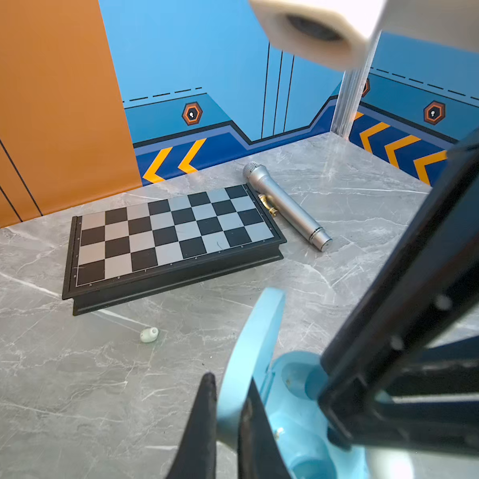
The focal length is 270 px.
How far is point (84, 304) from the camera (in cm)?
36.7
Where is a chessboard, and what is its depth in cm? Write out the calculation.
Position in the image: (147, 248)
Opposite edges: (66, 268), (270, 215)
Span in pixels = √((270 − 66)² + (268 − 215)²) = 211 px
Real span ≈ 31.5 cm
Distance from the camera = focal length × real span / span in pixels = 270 × 31.5 / 211 = 40.3 cm
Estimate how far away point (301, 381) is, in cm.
11.8
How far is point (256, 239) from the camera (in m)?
0.416
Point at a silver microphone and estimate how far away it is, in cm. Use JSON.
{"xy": [299, 218], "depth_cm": 46.6}
